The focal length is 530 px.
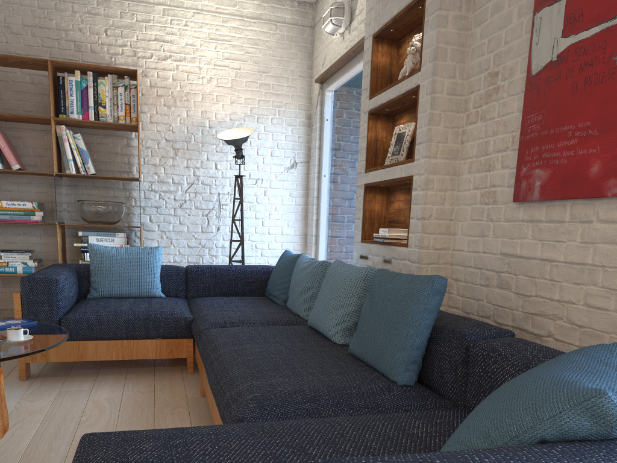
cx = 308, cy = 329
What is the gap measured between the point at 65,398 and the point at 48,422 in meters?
0.37

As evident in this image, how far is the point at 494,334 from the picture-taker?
1852mm

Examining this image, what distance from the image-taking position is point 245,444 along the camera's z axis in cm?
136

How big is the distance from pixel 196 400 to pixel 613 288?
2.10 m

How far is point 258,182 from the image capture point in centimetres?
510

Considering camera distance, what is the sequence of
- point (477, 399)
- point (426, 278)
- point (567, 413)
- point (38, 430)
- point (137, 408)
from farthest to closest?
point (137, 408), point (38, 430), point (426, 278), point (477, 399), point (567, 413)

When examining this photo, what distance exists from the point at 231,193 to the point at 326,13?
5.71 feet

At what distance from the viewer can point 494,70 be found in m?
2.34

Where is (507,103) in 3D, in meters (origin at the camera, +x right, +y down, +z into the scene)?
(0.86, -0.97, 2.27)

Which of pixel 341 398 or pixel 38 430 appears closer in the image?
pixel 341 398

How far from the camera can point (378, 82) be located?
3257 millimetres

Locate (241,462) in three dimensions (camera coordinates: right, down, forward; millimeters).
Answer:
(-159, 317, 1256)

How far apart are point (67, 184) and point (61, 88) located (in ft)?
2.62

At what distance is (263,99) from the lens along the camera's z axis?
4.96 metres

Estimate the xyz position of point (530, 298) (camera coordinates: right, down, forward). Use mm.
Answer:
(907, -128, 2145)

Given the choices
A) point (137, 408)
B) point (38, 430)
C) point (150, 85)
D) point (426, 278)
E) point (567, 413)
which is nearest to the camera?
point (567, 413)

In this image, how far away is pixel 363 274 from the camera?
2.53 meters

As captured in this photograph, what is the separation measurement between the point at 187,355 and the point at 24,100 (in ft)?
9.29

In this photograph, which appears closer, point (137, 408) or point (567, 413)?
point (567, 413)

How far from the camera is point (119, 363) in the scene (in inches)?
144

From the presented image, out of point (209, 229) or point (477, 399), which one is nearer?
point (477, 399)

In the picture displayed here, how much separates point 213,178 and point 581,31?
145 inches

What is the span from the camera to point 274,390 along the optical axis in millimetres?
1807
